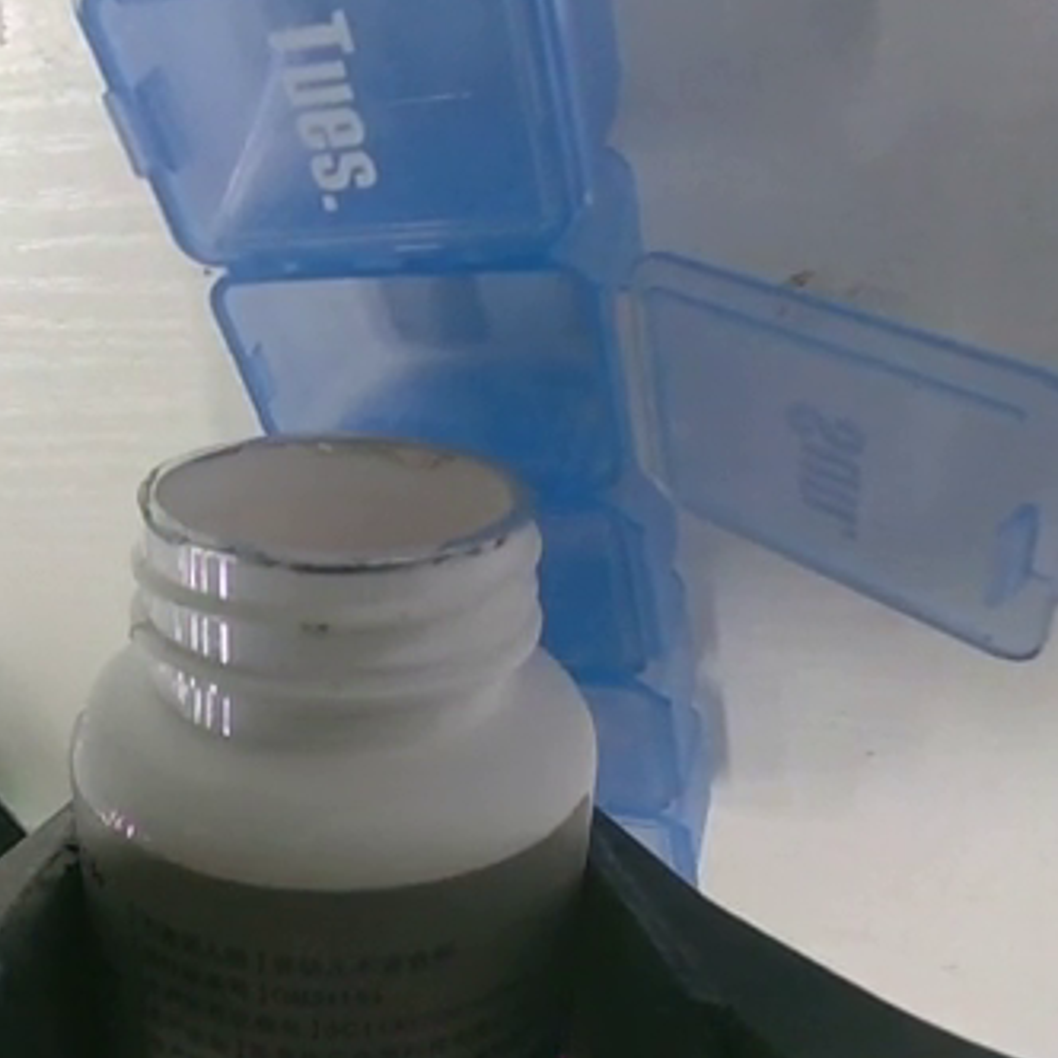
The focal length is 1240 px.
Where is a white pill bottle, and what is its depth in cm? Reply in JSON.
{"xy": [333, 747], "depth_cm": 10.3}
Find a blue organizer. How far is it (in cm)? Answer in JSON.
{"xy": [361, 100], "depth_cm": 9.8}
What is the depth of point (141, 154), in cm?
11.0
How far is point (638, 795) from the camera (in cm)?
16.5
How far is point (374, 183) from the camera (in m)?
0.104
